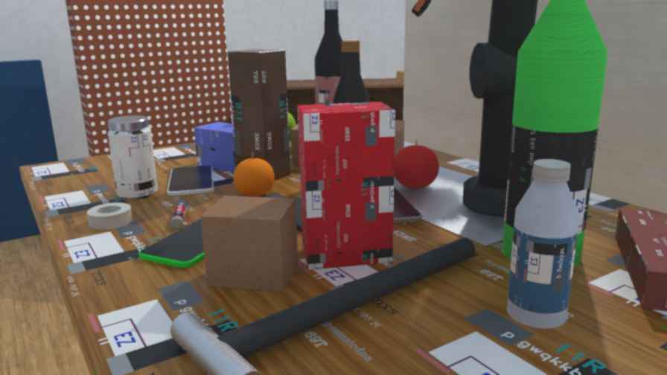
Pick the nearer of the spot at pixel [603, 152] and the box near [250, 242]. the box near [250, 242]
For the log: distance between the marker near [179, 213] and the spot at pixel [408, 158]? 13.9 inches
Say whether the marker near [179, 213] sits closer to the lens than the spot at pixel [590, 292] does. no
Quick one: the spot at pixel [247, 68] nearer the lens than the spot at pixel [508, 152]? no
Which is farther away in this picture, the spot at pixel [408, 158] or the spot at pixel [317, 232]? the spot at pixel [408, 158]
